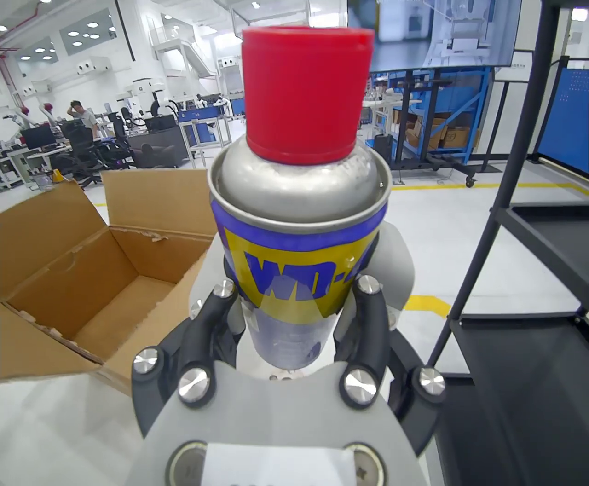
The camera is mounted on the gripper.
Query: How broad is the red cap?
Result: About 3.1 cm.
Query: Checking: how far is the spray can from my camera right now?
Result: About 6.3 cm.
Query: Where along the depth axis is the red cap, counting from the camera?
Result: About 5.1 cm.
